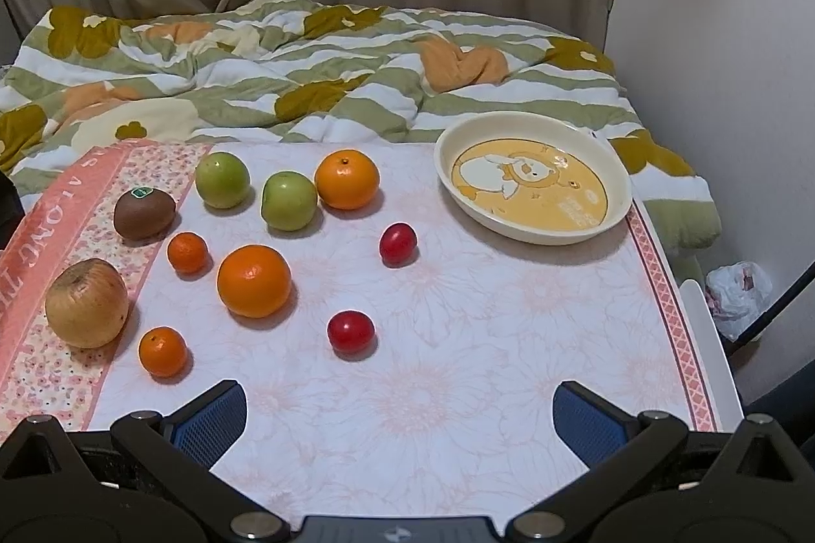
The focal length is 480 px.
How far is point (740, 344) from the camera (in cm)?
58.6
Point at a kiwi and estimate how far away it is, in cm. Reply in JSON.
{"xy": [143, 212], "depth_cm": 40.2}
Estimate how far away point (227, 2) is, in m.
1.305
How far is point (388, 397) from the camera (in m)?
0.325
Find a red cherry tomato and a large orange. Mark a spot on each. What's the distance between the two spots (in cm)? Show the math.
Red cherry tomato: at (351, 330), depth ≈ 33.5 cm
Large orange: at (254, 277), depth ≈ 34.5 cm
Gap across the image ≈ 8.1 cm
Depth gap = 34.5 - 33.5 = 1.0 cm
Total distance = sqrt(gap across the image^2 + depth gap^2) = sqrt(8.1^2 + 1.0^2) = 8.2 cm
